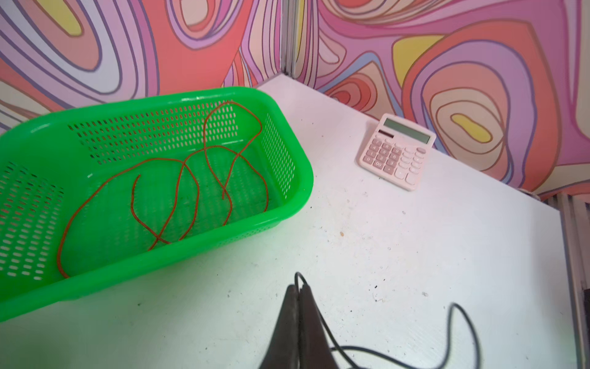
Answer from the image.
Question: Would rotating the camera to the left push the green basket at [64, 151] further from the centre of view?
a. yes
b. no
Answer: b. no

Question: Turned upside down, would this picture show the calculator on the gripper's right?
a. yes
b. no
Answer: b. no

